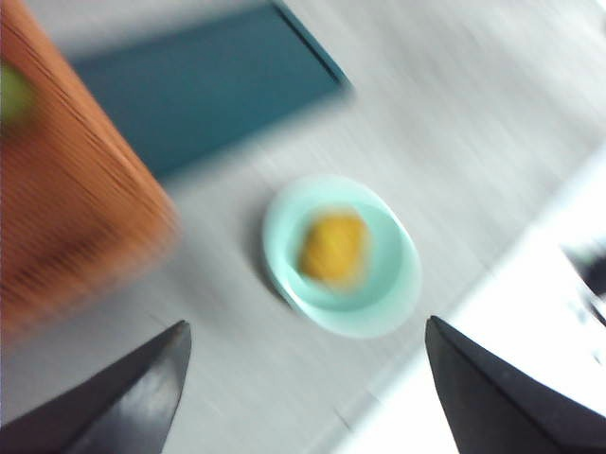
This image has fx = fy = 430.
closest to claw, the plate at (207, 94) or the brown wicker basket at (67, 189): The brown wicker basket
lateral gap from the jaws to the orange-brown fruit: 0.017 metres right
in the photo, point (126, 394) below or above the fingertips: Below
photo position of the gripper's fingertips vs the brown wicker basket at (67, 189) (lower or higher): Lower
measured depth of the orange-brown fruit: 0.335 metres
